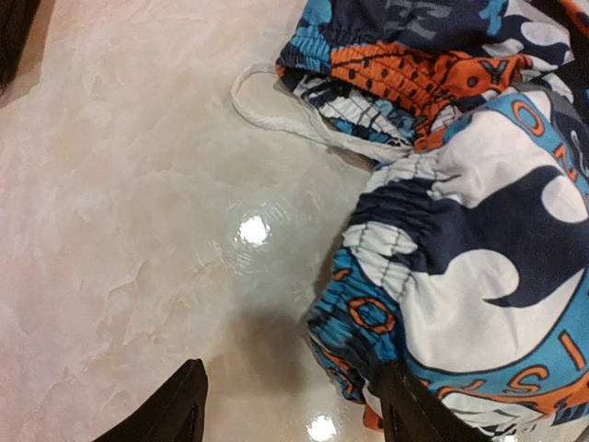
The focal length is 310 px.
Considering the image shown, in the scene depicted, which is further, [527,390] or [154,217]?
[154,217]

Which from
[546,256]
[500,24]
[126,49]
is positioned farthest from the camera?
[126,49]

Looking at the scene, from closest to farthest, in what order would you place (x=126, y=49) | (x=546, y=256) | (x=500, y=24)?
(x=546, y=256) < (x=500, y=24) < (x=126, y=49)

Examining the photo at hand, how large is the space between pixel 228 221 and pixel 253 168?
3.1 cm

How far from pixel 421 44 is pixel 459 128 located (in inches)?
2.94

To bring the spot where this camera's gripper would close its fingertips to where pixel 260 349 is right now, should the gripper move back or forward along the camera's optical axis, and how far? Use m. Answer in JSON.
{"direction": "forward", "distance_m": 0.050}

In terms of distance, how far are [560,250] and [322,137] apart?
0.417 feet

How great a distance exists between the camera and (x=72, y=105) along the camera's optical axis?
0.523 ft

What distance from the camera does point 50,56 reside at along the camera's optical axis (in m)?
0.166

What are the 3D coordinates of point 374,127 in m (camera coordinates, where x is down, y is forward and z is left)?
(-0.050, 0.169, -0.046)

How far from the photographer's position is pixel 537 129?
0.096 metres

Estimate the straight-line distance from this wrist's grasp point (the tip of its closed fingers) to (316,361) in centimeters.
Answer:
5.6

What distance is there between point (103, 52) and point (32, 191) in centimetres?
10.5

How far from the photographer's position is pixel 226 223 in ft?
0.507

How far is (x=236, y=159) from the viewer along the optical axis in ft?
0.533

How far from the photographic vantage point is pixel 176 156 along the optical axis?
159 millimetres

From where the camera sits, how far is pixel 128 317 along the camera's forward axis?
139mm

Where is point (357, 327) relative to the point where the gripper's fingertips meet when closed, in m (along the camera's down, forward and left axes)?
(-0.013, 0.013, -0.023)

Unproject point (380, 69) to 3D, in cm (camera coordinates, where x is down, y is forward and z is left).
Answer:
(-8.1, 15.5, -4.9)

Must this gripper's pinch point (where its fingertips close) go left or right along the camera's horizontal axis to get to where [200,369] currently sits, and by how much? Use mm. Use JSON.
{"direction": "left", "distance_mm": 30}

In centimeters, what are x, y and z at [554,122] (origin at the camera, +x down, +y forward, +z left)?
(-4.3, 10.4, -12.0)

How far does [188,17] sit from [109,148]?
10.9 centimetres

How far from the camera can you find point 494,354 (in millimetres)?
81

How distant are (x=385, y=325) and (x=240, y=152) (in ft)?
0.370

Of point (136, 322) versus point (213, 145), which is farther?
point (213, 145)

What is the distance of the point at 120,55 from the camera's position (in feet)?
0.559

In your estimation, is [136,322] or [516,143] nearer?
[516,143]
